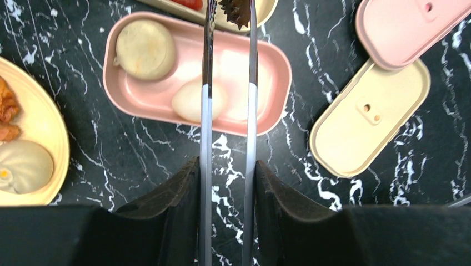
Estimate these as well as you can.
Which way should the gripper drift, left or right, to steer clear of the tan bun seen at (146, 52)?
Right
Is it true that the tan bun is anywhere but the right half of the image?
Yes
